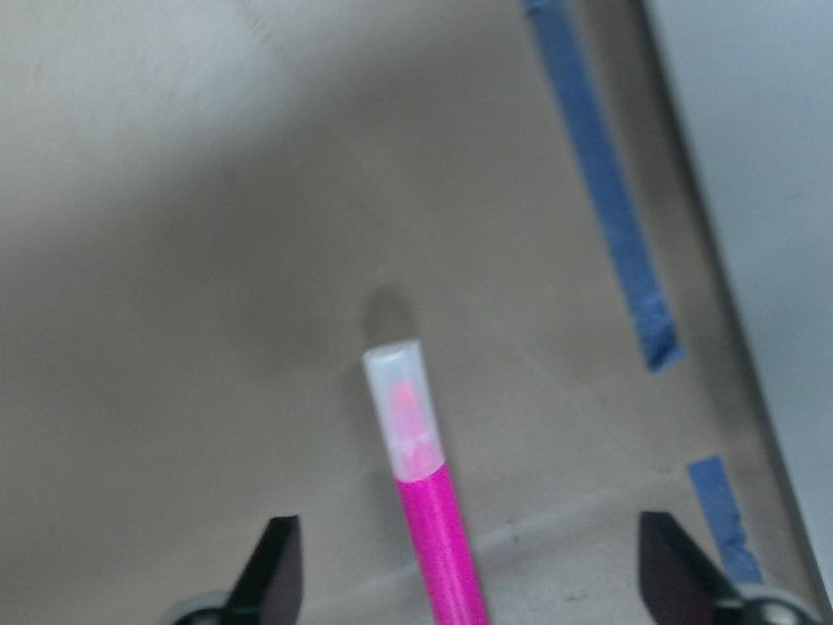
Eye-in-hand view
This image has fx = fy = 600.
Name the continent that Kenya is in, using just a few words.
Africa
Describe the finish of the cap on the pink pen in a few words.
Translucent and whitish, without a pattern
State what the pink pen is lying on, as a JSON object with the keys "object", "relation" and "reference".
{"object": "pink pen", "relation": "on", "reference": "brownish-grey surface"}
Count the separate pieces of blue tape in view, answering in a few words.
Two pieces
Lateral offset, tool tip to the pen at pixel (x=423, y=495) in centimetres?
left 1.1 cm
What's the camera's distance to the pen at pixel (x=423, y=495) in centimetres?
17.3 cm
